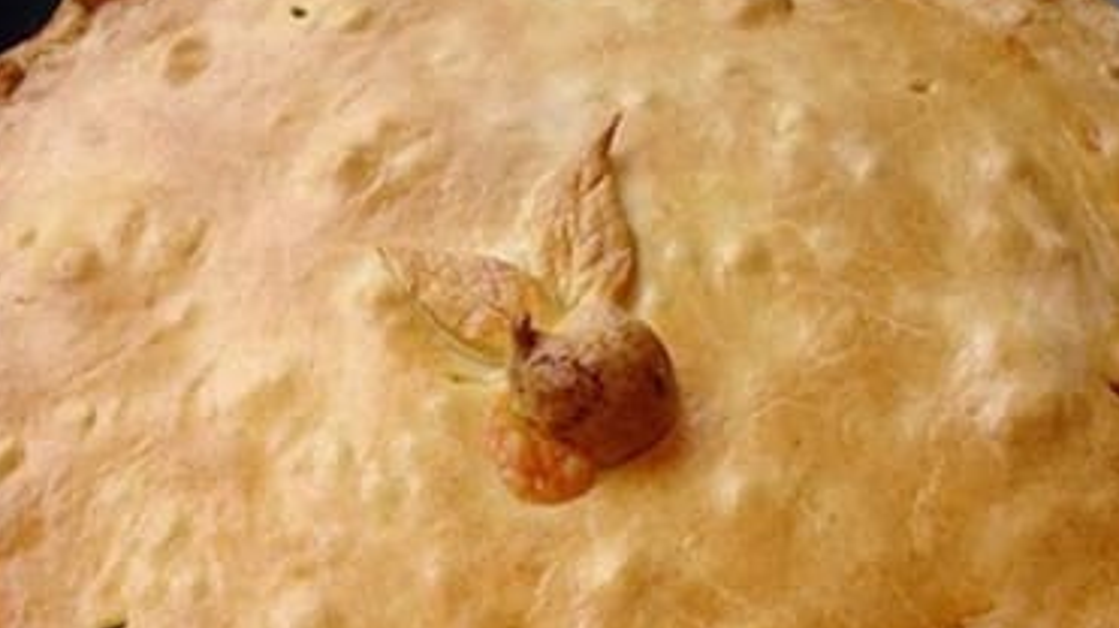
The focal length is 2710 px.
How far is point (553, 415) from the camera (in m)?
0.48
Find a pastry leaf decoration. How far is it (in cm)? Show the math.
Location: (571, 357)
Edges: (565, 170), (583, 490)
Size in the image = sqrt((583 - 565)^2 + (490 - 170)^2) = 321 px
Real size ≈ 5.8 cm
Depth = focal length * real size / size in the image = 2710 * 5.8 / 321 = 49.0 cm
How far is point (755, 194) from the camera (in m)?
0.53
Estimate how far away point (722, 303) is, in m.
0.51
